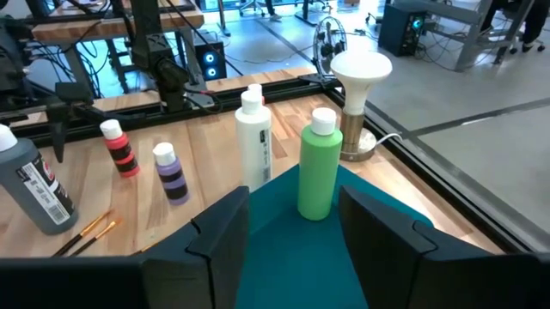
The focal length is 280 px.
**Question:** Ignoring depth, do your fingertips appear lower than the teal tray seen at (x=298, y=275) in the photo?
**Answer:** No

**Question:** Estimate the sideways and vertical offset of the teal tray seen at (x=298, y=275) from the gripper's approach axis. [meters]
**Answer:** right 0.020, down 0.206

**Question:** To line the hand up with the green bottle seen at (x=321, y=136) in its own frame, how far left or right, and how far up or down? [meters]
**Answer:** right 0.045, down 0.042

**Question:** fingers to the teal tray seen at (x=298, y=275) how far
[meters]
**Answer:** 0.268

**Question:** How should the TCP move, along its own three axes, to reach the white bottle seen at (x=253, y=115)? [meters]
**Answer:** left 0.038, down 0.030, forward 0.268

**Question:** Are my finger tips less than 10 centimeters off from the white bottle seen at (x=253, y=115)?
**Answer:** No

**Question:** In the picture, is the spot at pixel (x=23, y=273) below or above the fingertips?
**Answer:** Below

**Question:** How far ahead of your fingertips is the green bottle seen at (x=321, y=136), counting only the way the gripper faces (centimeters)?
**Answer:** 21.6

